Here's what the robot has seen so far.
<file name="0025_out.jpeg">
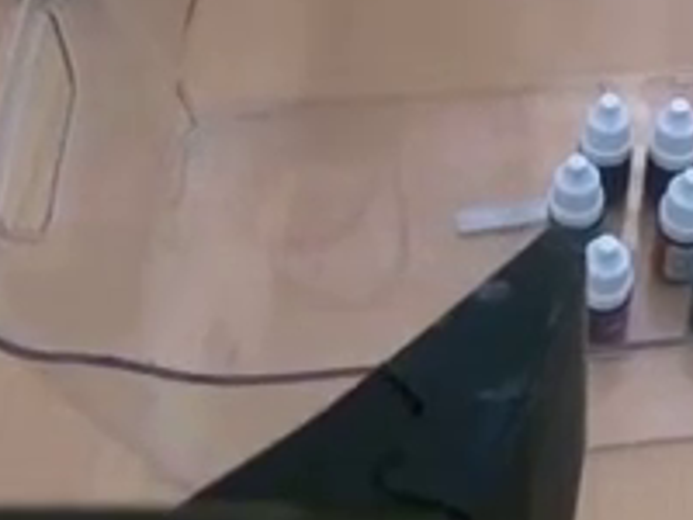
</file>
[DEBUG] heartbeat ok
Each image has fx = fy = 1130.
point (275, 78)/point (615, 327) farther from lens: point (275, 78)
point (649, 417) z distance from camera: 35.0cm
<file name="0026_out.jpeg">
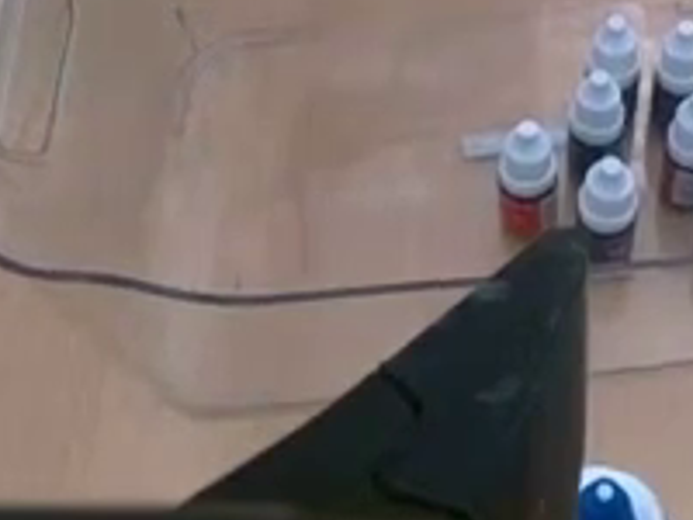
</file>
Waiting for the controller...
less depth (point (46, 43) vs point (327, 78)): point (46, 43)
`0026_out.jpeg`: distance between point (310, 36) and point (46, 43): 11.4cm
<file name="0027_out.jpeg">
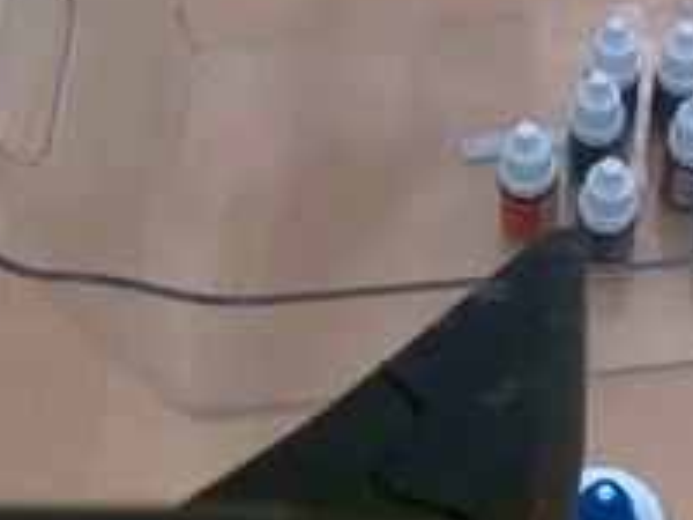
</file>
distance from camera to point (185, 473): 35.2cm
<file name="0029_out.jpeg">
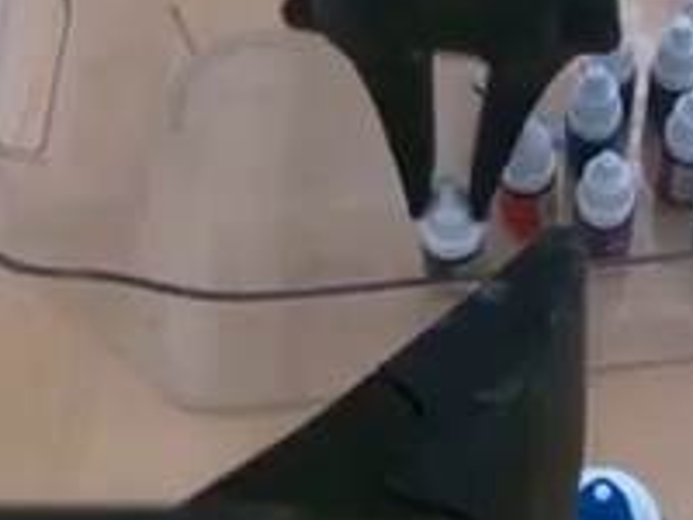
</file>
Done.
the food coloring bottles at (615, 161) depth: 33.4cm
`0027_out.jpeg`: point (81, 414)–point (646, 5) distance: 24.1cm
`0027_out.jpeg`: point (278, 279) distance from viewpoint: 38.0cm
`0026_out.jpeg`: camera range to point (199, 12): 43.7cm
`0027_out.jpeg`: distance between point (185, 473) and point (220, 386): 2.7cm
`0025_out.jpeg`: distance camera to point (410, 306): 38.5cm
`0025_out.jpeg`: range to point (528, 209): 39.8cm
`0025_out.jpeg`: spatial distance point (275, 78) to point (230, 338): 11.2cm
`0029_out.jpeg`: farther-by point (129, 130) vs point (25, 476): 5.9cm
